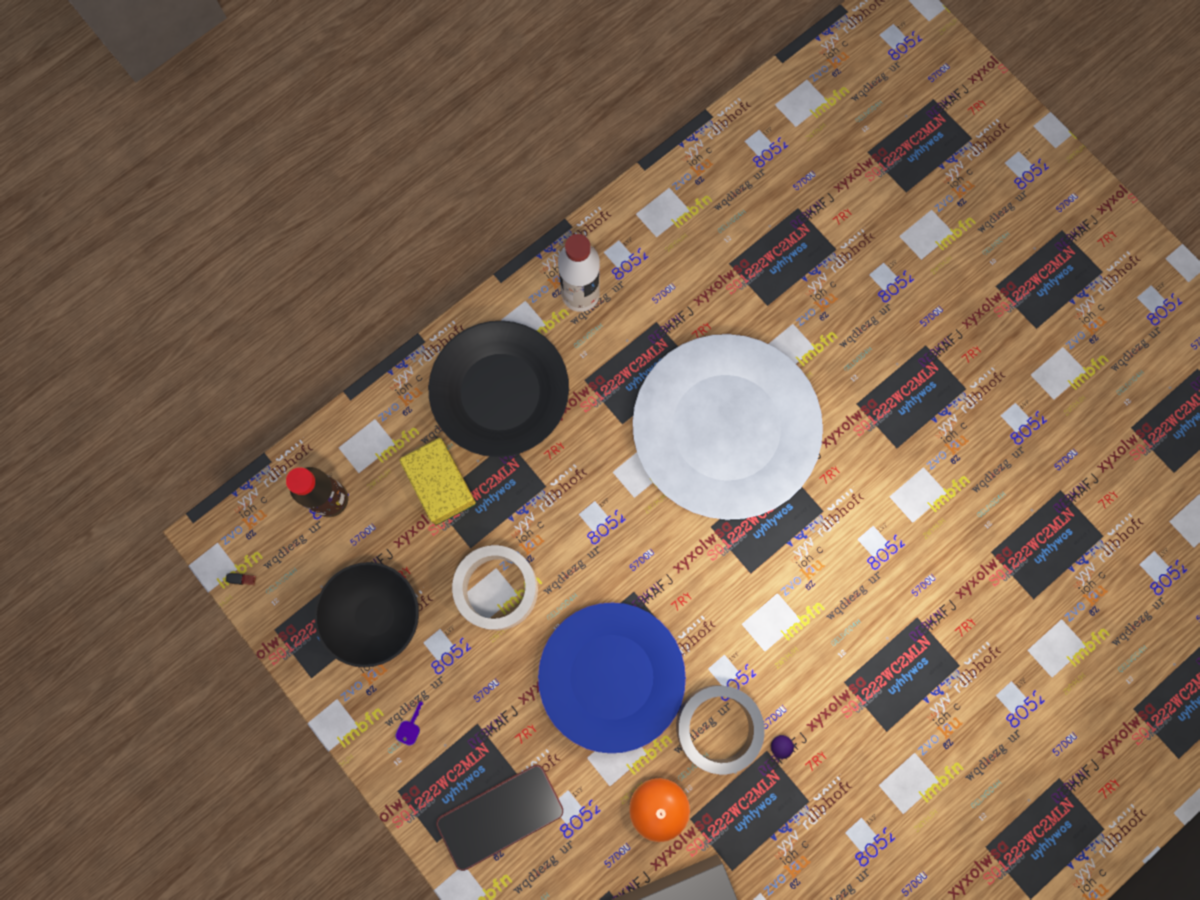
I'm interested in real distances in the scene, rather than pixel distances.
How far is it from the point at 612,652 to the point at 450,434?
0.339 meters

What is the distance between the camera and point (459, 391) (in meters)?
1.372

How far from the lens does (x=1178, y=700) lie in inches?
51.14

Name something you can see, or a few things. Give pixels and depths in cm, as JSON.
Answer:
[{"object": "plate", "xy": [611, 678], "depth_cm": 130.1}, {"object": "key", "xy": [409, 729], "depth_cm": 129.0}]

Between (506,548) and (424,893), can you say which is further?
(424,893)

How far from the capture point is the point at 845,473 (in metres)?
1.355

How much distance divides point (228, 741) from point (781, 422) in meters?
1.249

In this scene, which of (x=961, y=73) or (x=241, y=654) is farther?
(x=241, y=654)

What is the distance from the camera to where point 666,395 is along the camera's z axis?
4.478ft

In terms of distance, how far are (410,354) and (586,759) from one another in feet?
1.833

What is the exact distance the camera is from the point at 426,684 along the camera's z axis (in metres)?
1.304

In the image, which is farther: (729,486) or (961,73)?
(961,73)

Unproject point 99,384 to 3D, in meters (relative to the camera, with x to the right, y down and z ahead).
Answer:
(-0.994, -0.130, 2.111)

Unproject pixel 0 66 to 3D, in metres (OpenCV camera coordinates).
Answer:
(-1.268, -0.811, 2.248)

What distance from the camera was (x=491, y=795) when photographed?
1.270 m

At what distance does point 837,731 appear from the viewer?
4.239 feet

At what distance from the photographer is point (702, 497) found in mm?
1337

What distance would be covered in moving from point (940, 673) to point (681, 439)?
16.90 inches
